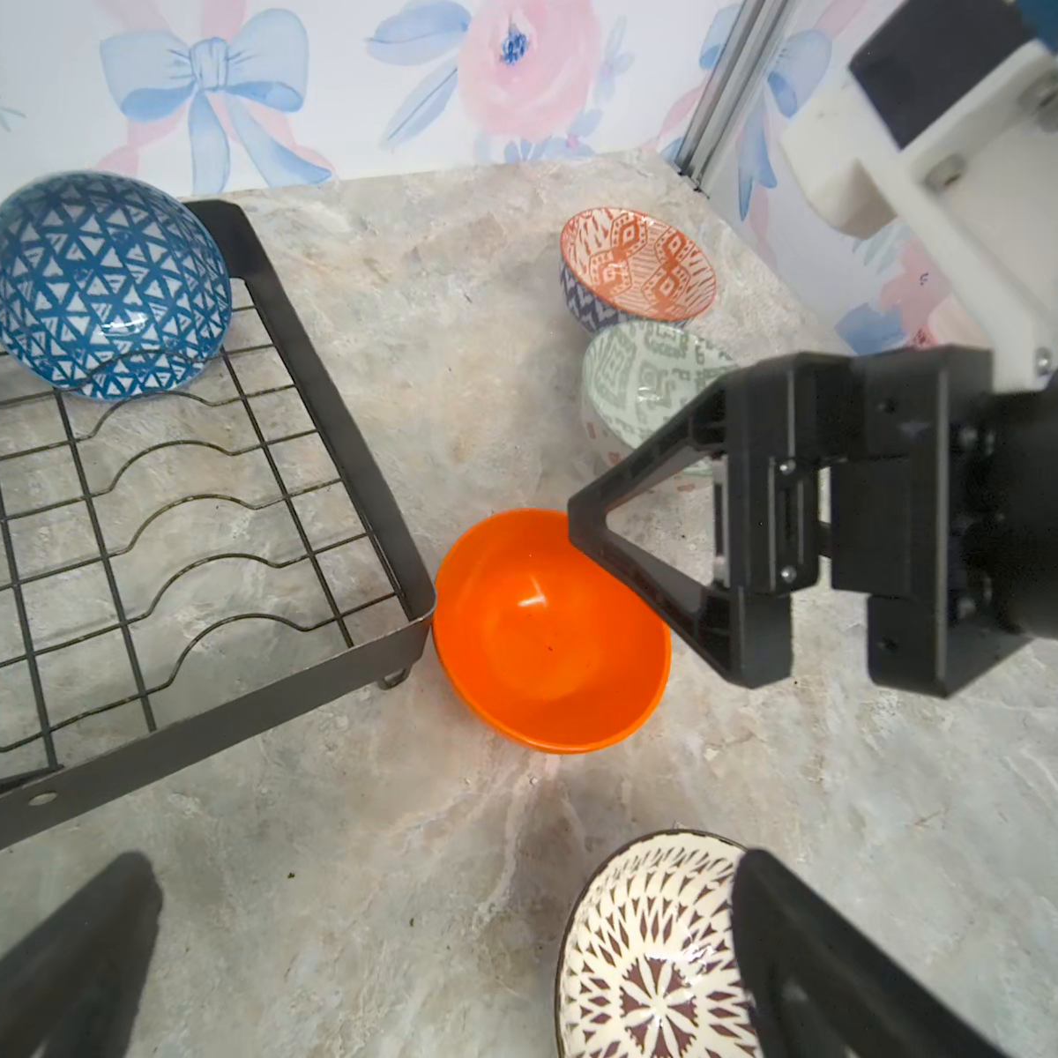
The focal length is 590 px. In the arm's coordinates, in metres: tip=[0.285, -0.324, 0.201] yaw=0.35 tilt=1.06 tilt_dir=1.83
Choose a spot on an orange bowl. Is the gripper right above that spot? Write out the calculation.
Orange bowl: at (536, 631)
Where the gripper would land: (367, 939)
Gap right in the image ≈ 0.078 m
Gap up in the image ≈ 0.125 m
Image right, in the arm's axes = (cos(yaw), sin(yaw)) = (cos(0.35), sin(0.35)) = (0.939, 0.343)
Image up, in the arm's axes = (-sin(yaw), cos(yaw)) = (-0.343, 0.939)
Move = gap right · image right + gap up · image up = 0.078 · (0.939, 0.343) + 0.125 · (-0.343, 0.939) = (0.030, 0.144) m
Target = tip + move = (0.285, -0.324) + (0.030, 0.144) = (0.315, -0.180) m
Distance to move = √(0.030² + 0.144²) = 0.147 m
Lined up (within 0.02 m)? 0.147 ≥ 0.02, so no
